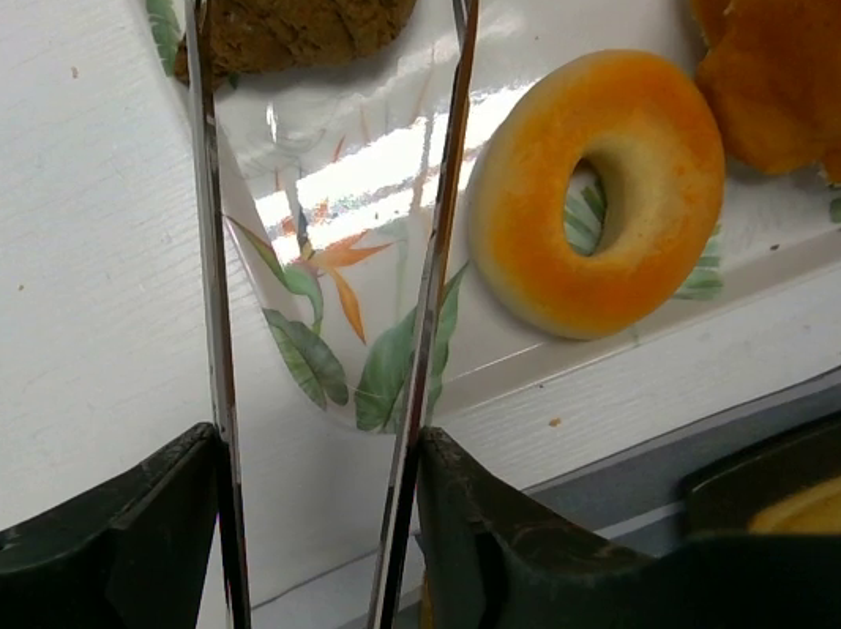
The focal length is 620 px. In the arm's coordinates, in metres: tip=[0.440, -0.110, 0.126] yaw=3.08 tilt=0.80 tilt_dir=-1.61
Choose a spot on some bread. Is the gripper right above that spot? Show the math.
Bread: at (269, 29)
Spot straight below the gripper: (333, 389)
Offset right in the picture ≈ -0.021 m
Offset up in the picture ≈ 0.125 m
Picture right, in the arm's axes = (cos(yaw), sin(yaw)) = (cos(3.08), sin(3.08)) = (-0.998, 0.062)
Picture up, in the arm's axes = (-sin(yaw), cos(yaw)) = (-0.062, -0.998)
Move = offset right × picture right + offset up × picture up = -0.021 × (-0.998, 0.062) + 0.125 × (-0.062, -0.998) = (0.013, -0.126) m
New position = tip + move = (0.440, -0.110) + (0.013, -0.126) = (0.453, -0.236) m
Distance to move = √(0.013² + (-0.126)²) = 0.127 m
Lined up (within 0.02 m)? 0.127 ≥ 0.02, so no
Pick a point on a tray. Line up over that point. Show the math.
Tray: at (332, 152)
Spot straight below the gripper: (333, 389)
Offset right in the picture ≈ -0.001 m
Offset up in the picture ≈ 0.094 m
Picture right, in the arm's axes = (cos(yaw), sin(yaw)) = (cos(3.08), sin(3.08)) = (-0.998, 0.062)
Picture up, in the arm's axes = (-sin(yaw), cos(yaw)) = (-0.062, -0.998)
Move = offset right × picture right + offset up × picture up = -0.001 × (-0.998, 0.062) + 0.094 × (-0.062, -0.998) = (-0.005, -0.094) m
New position = tip + move = (0.440, -0.110) + (-0.005, -0.094) = (0.435, -0.204) m
Distance to move = √((-0.005)² + (-0.094)²) = 0.094 m
Lined up already (within 0.02 m)? 0.094 ≥ 0.02, so no
